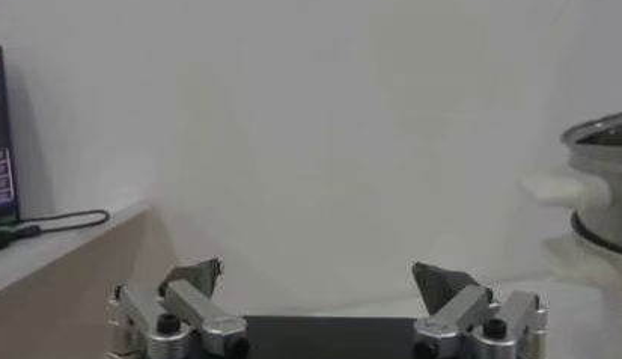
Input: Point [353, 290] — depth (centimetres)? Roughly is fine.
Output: 71 centimetres
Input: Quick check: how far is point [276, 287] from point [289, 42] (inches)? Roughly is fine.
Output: 14 inches
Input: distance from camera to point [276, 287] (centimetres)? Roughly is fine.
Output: 72 centimetres
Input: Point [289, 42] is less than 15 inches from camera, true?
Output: no
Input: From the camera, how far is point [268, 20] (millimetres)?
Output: 668 millimetres
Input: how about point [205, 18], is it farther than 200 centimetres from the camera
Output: no
